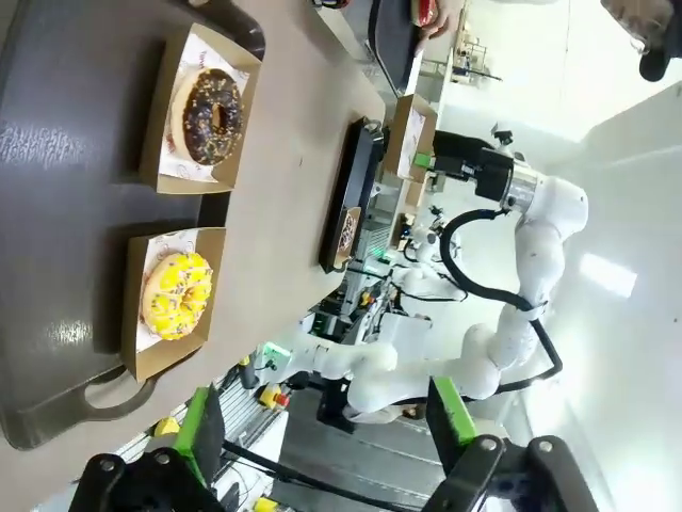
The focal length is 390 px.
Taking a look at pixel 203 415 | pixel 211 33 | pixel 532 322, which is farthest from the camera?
pixel 532 322

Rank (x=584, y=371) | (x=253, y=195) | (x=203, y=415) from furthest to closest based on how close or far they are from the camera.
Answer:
(x=584, y=371)
(x=253, y=195)
(x=203, y=415)

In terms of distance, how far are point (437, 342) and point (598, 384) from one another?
1.937 metres

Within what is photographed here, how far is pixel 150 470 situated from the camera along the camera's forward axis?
3.37 inches

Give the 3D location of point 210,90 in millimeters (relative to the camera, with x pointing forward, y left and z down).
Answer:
(310, 111, -155)

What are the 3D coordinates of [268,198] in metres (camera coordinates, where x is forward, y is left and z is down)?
(0.586, 0.102, -0.100)

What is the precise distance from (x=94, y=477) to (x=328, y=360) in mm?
1062

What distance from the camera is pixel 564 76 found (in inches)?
137.39

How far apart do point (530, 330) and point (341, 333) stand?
232.9cm

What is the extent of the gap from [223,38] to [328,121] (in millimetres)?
451

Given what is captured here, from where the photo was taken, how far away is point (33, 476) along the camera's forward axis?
0.229m

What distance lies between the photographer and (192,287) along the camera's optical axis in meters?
0.384

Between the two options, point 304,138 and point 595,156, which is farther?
point 595,156

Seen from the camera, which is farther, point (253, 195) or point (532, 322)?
point (532, 322)

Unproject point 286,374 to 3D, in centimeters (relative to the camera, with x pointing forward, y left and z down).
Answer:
(114.6, 14.8, 34.0)

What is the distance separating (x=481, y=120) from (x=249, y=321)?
4138mm

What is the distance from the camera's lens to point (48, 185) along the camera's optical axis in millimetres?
218

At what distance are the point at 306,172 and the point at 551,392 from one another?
332.5 centimetres

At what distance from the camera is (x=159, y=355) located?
0.373 m

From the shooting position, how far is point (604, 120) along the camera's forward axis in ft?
10.771

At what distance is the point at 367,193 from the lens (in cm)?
110.3

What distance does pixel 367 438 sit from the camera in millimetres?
3769

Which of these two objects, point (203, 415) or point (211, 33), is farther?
point (211, 33)
